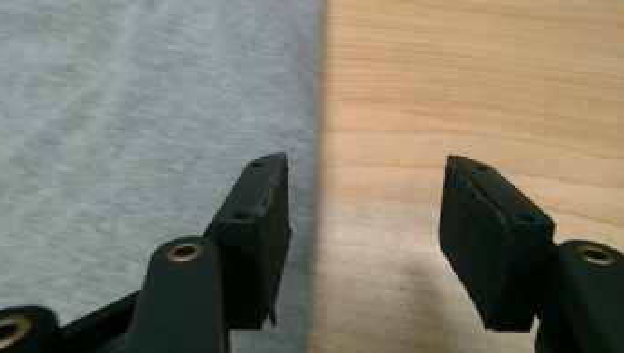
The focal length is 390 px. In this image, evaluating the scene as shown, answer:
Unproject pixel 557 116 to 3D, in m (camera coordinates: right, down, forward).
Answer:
(0.097, -0.024, 0.149)

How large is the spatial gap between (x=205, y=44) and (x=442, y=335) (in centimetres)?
15.7

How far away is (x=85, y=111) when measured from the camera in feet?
0.554

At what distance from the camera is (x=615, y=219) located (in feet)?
0.408

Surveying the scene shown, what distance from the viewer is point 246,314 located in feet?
0.255

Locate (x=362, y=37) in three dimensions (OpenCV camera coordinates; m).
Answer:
(0.024, -0.065, 0.181)

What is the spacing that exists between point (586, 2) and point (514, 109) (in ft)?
0.281

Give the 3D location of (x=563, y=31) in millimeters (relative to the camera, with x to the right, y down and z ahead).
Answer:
(116, -67, 174)

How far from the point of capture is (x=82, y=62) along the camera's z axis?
0.609 ft

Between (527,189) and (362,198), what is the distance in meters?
0.058

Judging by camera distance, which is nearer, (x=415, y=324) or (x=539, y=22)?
(x=415, y=324)

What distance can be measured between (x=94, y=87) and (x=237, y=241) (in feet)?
0.458

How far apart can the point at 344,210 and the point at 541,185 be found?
7.0 cm

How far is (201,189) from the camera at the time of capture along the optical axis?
0.144 m

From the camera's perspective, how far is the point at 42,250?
0.136 meters

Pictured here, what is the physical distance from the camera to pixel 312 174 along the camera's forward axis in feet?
0.468

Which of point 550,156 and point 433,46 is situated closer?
point 550,156

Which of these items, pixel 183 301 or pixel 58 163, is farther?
pixel 58 163

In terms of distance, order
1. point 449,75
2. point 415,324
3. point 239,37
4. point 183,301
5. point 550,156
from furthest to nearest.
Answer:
1. point 239,37
2. point 449,75
3. point 550,156
4. point 415,324
5. point 183,301

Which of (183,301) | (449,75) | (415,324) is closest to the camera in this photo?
(183,301)

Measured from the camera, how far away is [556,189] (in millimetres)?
132

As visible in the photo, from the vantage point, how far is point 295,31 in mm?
186

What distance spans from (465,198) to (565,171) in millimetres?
77
